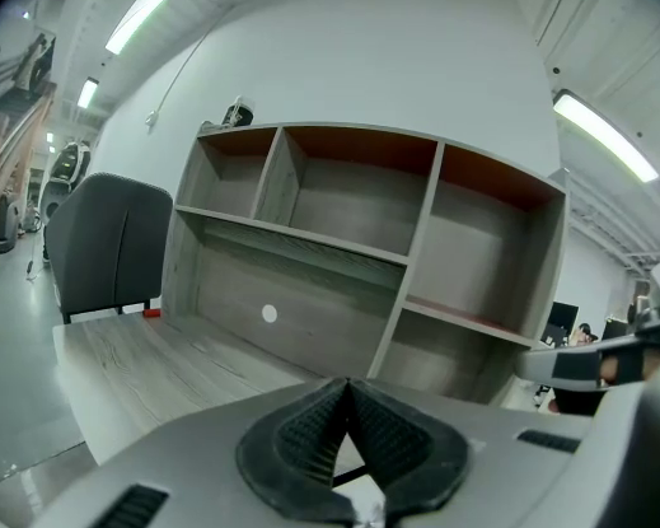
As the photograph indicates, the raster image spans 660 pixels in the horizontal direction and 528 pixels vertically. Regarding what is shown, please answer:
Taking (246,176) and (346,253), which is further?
(246,176)

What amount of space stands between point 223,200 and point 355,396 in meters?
0.656

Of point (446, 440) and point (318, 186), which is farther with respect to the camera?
point (318, 186)

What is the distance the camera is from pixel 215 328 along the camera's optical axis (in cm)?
53.6

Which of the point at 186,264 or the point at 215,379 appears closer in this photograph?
the point at 215,379

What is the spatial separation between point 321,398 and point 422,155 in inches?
15.92

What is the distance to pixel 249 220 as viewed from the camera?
0.366 metres

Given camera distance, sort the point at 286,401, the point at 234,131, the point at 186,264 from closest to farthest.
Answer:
the point at 286,401, the point at 234,131, the point at 186,264

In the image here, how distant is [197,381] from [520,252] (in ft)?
2.453

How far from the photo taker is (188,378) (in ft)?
1.018

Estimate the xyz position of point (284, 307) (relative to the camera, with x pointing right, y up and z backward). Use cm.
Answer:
(-12.2, -11.3, -49.3)

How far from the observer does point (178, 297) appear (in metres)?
0.527

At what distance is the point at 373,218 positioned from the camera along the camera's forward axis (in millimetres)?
426

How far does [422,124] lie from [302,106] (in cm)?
34.2

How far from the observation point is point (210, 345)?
448 mm

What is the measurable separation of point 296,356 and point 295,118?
66.8 centimetres

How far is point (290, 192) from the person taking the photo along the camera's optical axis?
17.91 inches

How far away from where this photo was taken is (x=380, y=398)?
0.240 feet

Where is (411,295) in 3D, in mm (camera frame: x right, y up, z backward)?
(173, -66, -381)

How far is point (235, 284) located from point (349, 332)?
359 mm

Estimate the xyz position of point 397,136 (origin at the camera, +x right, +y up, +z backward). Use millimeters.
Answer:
(113, 224, -294)

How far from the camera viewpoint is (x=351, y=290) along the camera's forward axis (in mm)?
438

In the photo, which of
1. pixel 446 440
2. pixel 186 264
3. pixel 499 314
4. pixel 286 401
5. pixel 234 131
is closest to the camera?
pixel 446 440
